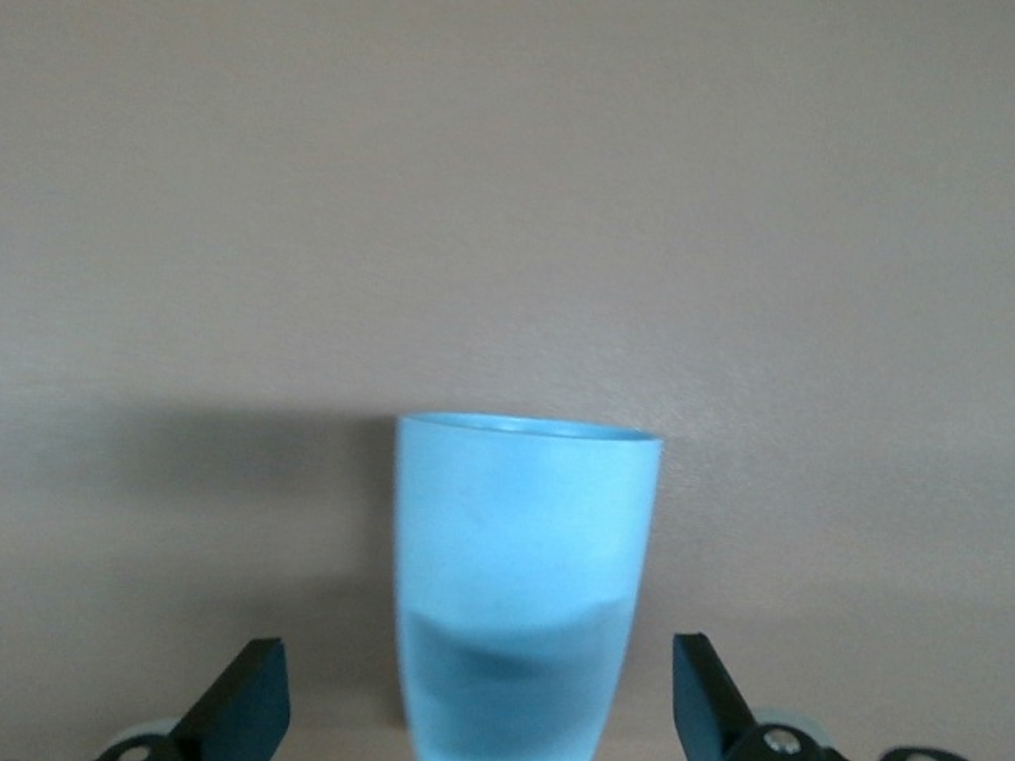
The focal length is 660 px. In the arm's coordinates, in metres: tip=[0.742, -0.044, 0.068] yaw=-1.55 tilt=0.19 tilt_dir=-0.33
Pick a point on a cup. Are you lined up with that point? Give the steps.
Cup: at (524, 560)
Going straight down, the gripper lands at: (481, 643)
Gap right in the picture: about 0.011 m
Gap up in the picture: about 0.022 m
Picture right, in the arm's axes = (cos(yaw), sin(yaw)) = (cos(-1.55), sin(-1.55)) = (0.021, -1.000)
Picture up, in the arm's axes = (-sin(yaw), cos(yaw)) = (1.000, 0.021)
Move = gap right * picture right + gap up * picture up = 0.011 * (0.021, -1.000) + 0.022 * (1.000, 0.021) = (0.022, -0.011) m
New position = tip + move = (0.742, -0.044) + (0.022, -0.011) = (0.764, -0.055) m
Distance to move = sqrt(0.022^2 + (-0.011)^2) = 0.025 m
Lined up (within 0.02 m)? 0.025 >= 0.02, so no
